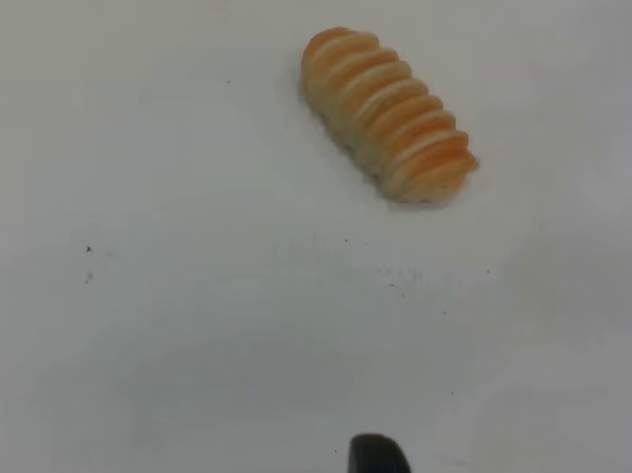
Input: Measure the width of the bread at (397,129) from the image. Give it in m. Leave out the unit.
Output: 0.060
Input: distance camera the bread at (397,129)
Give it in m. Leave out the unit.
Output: 0.477
